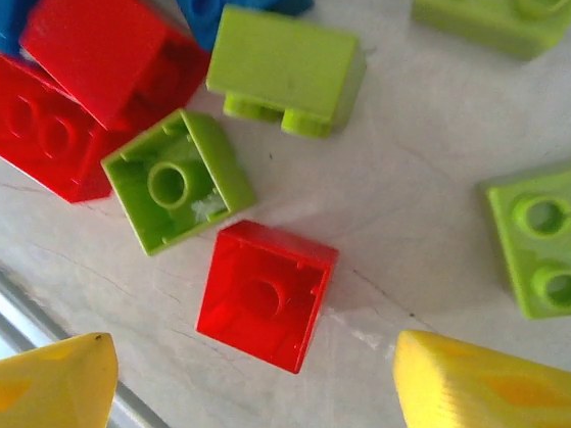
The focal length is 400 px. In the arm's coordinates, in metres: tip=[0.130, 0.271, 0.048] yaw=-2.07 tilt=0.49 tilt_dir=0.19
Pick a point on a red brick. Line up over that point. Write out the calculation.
Red brick: pixel (266, 295)
Spot straight below the gripper: (275, 322)
Offset right in the picture ~ -0.003 m
Offset up in the picture ~ 0.006 m
Picture right, in the arm's axes = (cos(yaw), sin(yaw)) = (cos(-2.07), sin(-2.07)) = (-0.479, -0.878)
Picture up, in the arm's axes = (-sin(yaw), cos(yaw)) = (0.878, -0.479)
Move = offset right * picture right + offset up * picture up = -0.003 * (-0.479, -0.878) + 0.006 * (0.878, -0.479) = (0.007, 0.000) m
New position = tip + move = (0.130, 0.271) + (0.007, 0.000) = (0.137, 0.271) m
Length of the move = sqrt(0.007**2 + 0.000**2) = 0.007 m
Lined up before the move (within 0.02 m)? 0.007 < 0.02, so yes
